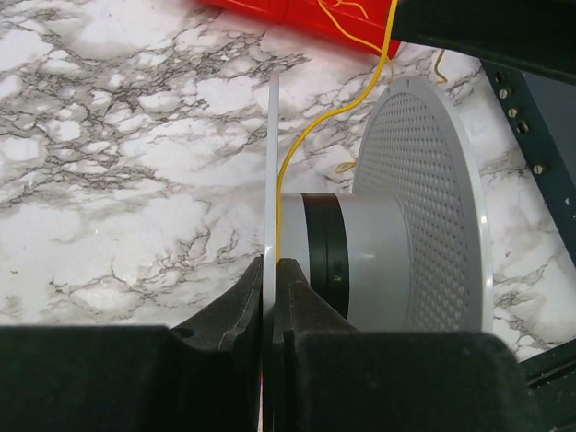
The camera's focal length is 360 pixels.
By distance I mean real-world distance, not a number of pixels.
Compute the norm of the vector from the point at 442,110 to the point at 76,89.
around 361 mm
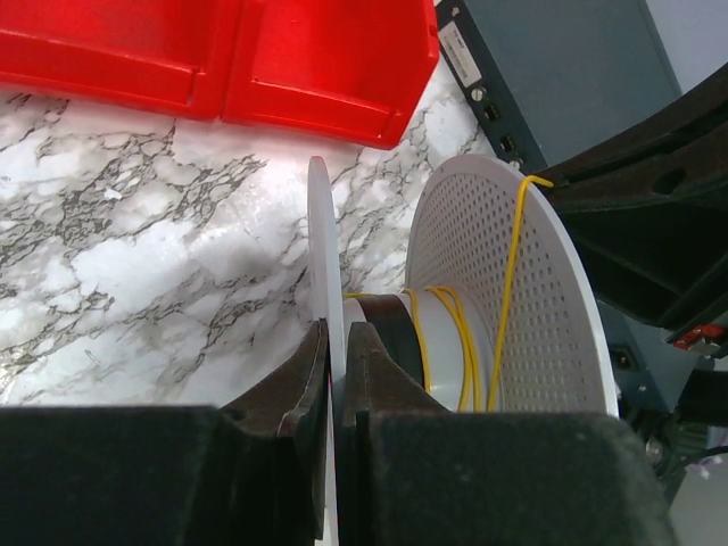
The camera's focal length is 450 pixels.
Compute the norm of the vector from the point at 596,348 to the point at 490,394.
around 53 mm
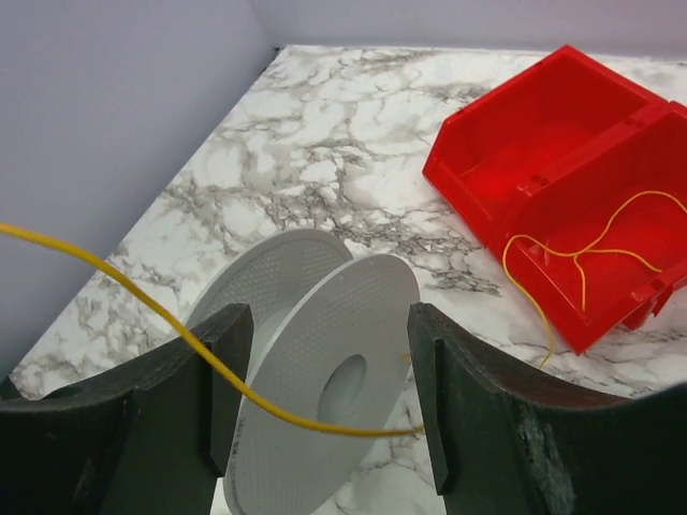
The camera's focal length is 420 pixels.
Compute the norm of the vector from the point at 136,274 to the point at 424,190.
around 419 mm
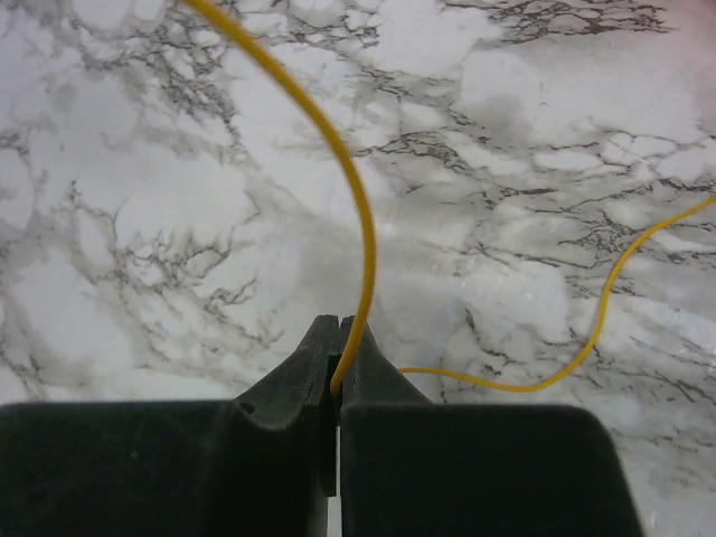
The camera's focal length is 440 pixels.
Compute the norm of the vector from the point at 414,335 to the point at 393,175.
around 74 mm
